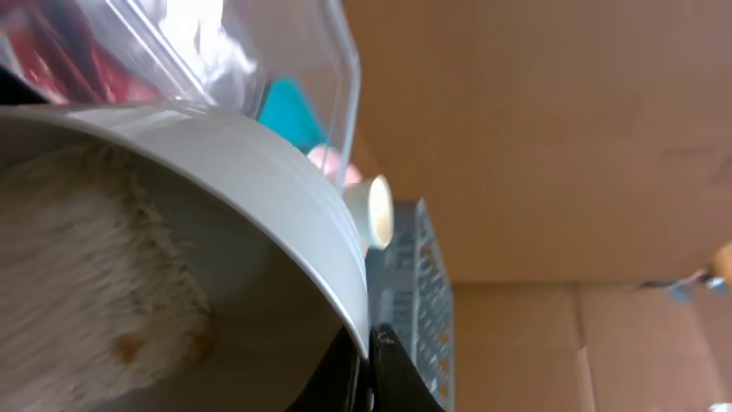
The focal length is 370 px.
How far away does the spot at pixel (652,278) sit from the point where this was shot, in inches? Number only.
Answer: 40.8
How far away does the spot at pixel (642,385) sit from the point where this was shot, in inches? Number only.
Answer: 35.9
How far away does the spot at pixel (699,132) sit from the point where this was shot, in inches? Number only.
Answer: 24.0
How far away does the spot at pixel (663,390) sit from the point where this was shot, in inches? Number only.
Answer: 35.1
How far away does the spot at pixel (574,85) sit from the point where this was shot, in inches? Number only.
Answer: 22.3
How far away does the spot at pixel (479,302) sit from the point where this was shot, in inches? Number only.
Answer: 45.4
